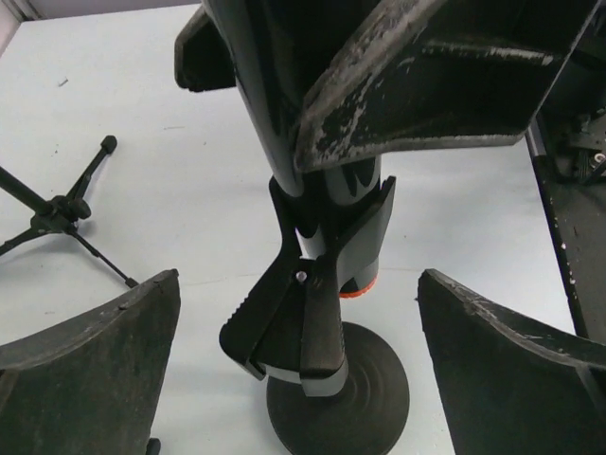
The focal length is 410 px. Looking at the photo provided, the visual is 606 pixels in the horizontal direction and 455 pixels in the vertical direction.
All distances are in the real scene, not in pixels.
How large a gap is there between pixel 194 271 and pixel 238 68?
1.060 ft

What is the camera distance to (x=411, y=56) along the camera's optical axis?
8.4 cm

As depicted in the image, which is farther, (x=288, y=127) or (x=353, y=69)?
(x=288, y=127)

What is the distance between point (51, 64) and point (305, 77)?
2.132ft

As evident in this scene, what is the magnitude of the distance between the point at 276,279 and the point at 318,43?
7.3 centimetres

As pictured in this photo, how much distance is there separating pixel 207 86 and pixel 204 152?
1.220 feet

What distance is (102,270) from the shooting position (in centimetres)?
40.4

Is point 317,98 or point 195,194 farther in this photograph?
point 195,194

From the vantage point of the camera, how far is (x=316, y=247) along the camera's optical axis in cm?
14.5

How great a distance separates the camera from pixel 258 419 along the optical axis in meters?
0.319

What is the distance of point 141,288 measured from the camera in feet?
0.399

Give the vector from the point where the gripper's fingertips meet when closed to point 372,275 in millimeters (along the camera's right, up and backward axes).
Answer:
(34, -3, -43)

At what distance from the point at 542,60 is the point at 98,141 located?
0.503 m

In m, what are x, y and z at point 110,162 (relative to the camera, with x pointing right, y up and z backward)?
(-0.226, 0.076, -0.475)

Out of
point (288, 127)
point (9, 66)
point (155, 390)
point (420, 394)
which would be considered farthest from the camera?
point (9, 66)

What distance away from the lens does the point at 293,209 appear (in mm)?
135

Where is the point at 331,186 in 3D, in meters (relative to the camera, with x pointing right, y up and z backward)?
(0.009, 0.012, -0.122)

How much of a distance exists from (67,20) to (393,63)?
0.740 meters

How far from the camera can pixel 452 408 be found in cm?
11.6

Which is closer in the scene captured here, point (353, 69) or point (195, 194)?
point (353, 69)

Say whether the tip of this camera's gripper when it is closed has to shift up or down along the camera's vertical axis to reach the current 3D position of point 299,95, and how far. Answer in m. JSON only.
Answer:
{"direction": "up", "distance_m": 0.048}

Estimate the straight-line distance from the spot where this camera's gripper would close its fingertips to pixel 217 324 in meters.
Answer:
0.235

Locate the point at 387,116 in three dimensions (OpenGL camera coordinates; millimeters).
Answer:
(19, 25, -91)

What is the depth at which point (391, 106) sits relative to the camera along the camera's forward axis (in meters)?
0.090

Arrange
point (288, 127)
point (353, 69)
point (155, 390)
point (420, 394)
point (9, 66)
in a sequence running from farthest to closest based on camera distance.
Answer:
point (9, 66) → point (420, 394) → point (155, 390) → point (288, 127) → point (353, 69)

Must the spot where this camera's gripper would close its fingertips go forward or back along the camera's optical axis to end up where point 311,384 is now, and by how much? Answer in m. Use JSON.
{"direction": "back", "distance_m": 0.032}

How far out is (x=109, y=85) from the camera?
1.782 feet
